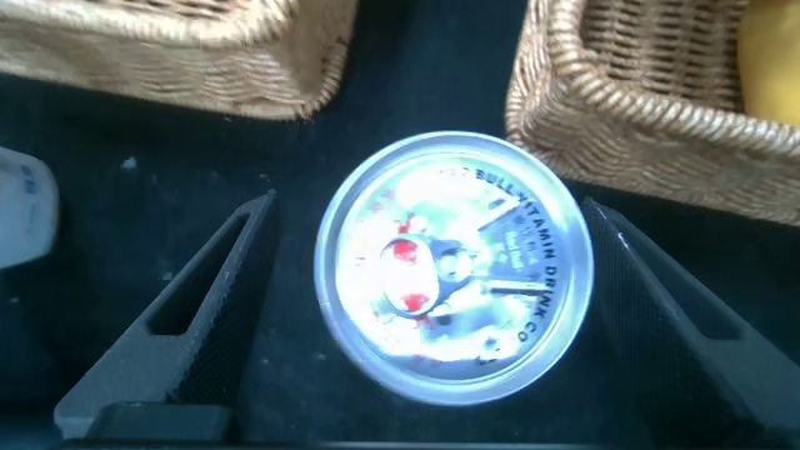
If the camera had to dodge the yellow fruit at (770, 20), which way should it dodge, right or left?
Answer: left
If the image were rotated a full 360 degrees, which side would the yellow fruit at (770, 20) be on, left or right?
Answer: right
